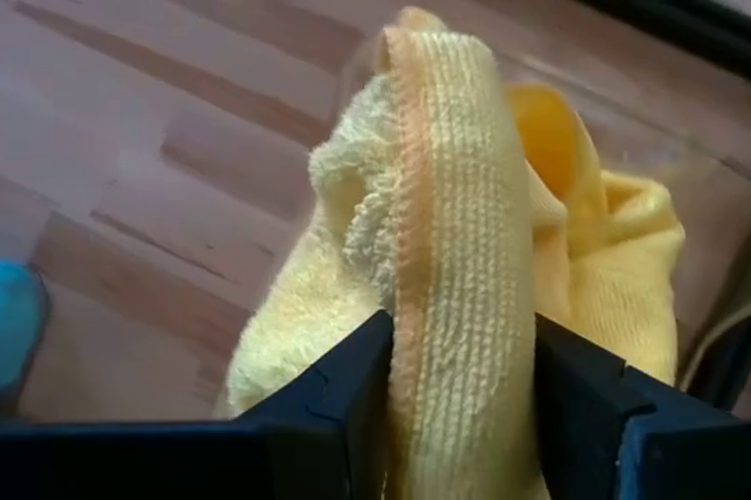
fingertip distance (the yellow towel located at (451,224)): 3 cm
